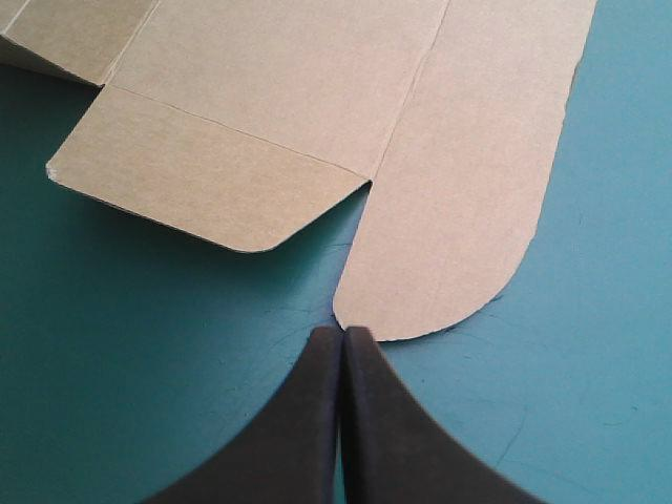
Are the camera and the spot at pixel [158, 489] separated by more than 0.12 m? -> Yes
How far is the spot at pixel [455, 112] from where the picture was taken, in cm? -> Depth: 33.4 cm.
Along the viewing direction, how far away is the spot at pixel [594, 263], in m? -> Looks like 0.300 m.
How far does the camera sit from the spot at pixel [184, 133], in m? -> 0.314 m or so.
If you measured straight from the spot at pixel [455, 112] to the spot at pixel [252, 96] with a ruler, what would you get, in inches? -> Close to 5.2 in.
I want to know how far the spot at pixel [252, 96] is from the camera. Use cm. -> That's 33.7 cm.
